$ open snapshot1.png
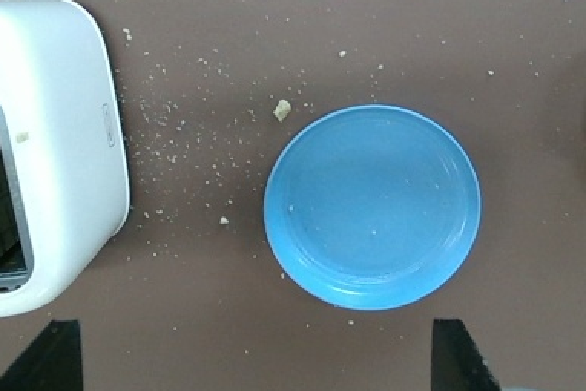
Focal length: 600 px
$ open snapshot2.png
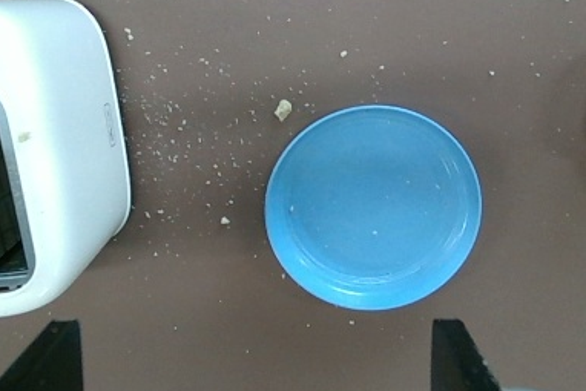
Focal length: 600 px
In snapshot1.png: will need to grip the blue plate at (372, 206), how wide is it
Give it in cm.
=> Maybe 20.0 centimeters.
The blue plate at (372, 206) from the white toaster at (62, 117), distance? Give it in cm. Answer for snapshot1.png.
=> The distance is about 28.9 centimeters.
